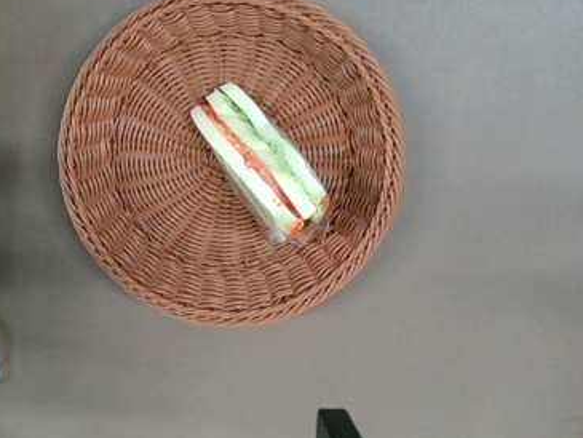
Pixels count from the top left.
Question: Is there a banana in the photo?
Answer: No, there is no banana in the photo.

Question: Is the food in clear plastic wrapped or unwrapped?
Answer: Wrapped

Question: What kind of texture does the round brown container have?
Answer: Woven

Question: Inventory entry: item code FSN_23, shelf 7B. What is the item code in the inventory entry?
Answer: The item code is FSN_23.

Question: Along the viewing direction, how far away is the sandwich near (259, 163)? Measure in cm.
Answer: It's about 47.8 cm away.

